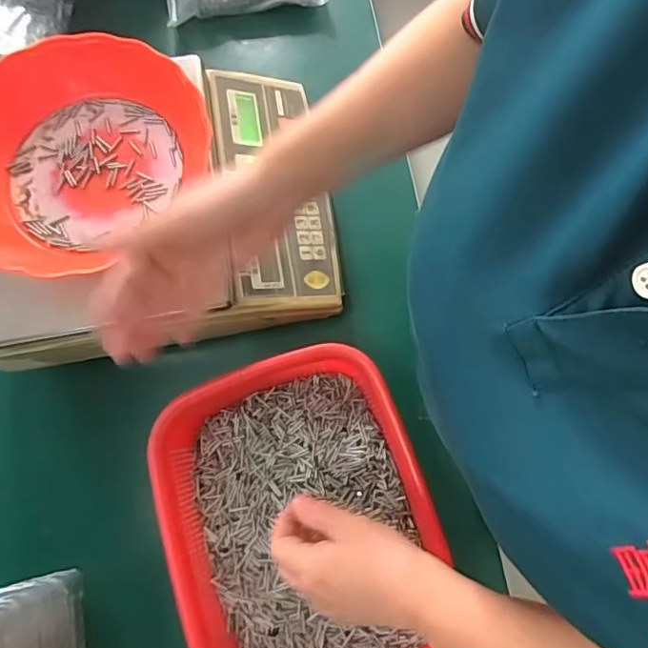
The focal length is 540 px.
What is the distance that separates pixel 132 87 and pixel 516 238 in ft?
1.355

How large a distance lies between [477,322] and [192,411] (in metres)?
0.343

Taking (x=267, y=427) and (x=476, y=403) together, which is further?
(x=267, y=427)

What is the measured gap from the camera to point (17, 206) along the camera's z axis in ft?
1.548

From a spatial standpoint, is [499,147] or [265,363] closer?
[499,147]

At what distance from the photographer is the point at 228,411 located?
1.704 feet

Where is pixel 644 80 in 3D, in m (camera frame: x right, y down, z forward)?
(0.096, -0.073, 0.146)

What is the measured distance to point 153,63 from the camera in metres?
0.454

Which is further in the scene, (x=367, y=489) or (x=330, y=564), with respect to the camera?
(x=367, y=489)

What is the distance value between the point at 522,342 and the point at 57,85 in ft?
1.519

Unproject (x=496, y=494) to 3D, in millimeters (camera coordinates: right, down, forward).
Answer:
(65, 63, 203)

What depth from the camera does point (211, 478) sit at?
505mm

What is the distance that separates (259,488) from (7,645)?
19.5cm

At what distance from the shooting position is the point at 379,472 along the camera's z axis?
49.2cm

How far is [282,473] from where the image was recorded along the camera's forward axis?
50.2 cm

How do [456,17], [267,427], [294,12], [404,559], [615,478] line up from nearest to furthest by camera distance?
[615,478] < [456,17] < [404,559] < [267,427] < [294,12]

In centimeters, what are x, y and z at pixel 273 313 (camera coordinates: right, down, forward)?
(-4.4, -1.2, 49.6)

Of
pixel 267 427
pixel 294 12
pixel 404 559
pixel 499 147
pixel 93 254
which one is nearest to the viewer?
pixel 499 147

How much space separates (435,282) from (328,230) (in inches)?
12.79

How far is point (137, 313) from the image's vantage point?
369mm

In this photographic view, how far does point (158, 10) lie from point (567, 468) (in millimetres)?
685

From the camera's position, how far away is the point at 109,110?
483 millimetres

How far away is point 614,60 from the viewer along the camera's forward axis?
15.4cm
